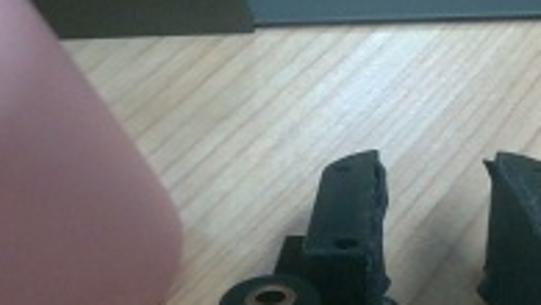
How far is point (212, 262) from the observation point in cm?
11.8

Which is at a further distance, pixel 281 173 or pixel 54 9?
pixel 54 9

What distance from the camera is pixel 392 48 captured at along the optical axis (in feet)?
0.446

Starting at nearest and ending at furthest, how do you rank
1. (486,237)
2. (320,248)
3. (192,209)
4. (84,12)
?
(320,248) < (486,237) < (192,209) < (84,12)

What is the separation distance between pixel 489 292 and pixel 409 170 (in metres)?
0.030

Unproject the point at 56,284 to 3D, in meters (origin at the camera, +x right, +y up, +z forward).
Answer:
(-0.029, -0.019, 0.090)

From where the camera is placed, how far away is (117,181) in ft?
0.316

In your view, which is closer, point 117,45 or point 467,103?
point 467,103

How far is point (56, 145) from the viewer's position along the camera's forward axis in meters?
0.082

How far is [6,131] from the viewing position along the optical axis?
74 mm

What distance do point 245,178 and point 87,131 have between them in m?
0.044

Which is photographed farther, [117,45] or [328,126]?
[117,45]

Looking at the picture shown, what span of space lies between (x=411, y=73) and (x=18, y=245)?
8.5 centimetres

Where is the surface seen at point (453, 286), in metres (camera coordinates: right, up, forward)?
(0.034, -0.025, 0.107)

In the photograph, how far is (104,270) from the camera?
0.098 m

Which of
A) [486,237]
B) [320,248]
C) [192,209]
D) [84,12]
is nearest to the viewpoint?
[320,248]

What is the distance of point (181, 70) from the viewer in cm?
14.2

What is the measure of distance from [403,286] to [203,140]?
52 millimetres

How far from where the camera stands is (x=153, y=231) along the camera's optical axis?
0.108 m

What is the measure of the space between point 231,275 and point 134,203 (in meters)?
0.025

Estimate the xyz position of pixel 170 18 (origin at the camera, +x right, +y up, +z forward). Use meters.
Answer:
(-0.021, 0.030, 0.143)

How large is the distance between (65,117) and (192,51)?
6.6 cm

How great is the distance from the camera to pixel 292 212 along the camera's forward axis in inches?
4.74
